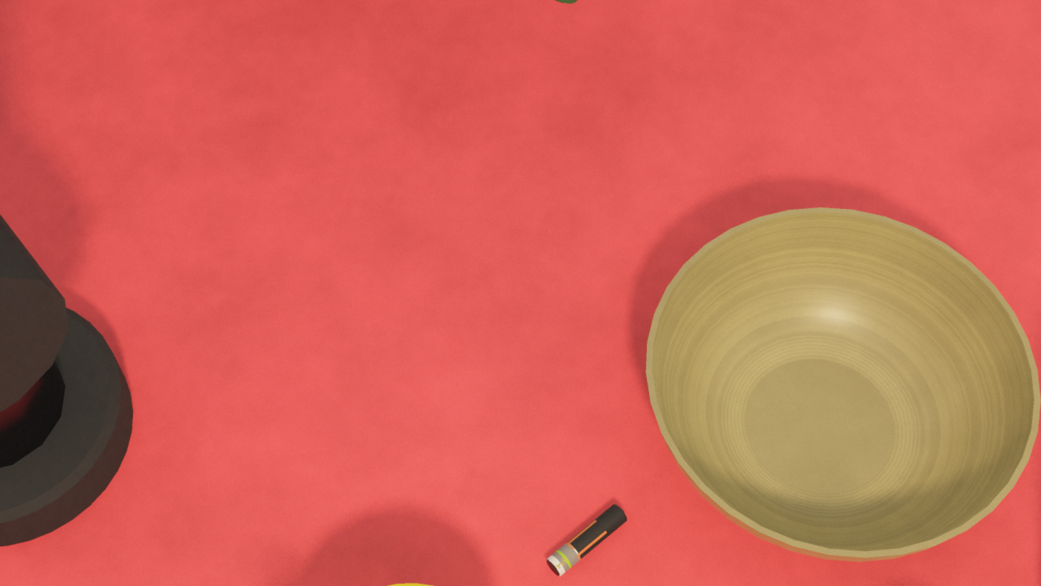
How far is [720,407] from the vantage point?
75.1 centimetres

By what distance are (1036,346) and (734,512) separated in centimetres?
22.1

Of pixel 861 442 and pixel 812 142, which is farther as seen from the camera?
pixel 812 142

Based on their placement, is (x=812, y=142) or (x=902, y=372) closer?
(x=902, y=372)

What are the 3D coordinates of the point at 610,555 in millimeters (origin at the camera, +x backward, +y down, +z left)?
(-719, 127, -44)

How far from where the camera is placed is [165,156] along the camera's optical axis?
33.00 inches

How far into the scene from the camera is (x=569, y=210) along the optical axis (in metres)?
0.820

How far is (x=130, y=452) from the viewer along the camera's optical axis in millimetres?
746

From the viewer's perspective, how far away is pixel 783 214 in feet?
2.435

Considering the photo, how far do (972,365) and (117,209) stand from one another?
18.26 inches

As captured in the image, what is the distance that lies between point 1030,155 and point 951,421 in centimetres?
19.0

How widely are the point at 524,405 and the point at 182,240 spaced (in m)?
0.212

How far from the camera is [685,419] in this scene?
72.9 centimetres

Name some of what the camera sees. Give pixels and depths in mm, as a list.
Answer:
- bowl [842, 384]: 761 mm

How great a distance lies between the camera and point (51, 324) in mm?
621

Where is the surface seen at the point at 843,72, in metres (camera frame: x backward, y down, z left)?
(-0.869, -0.130, -0.190)

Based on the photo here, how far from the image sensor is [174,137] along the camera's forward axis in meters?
0.845

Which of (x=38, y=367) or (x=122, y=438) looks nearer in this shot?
(x=38, y=367)
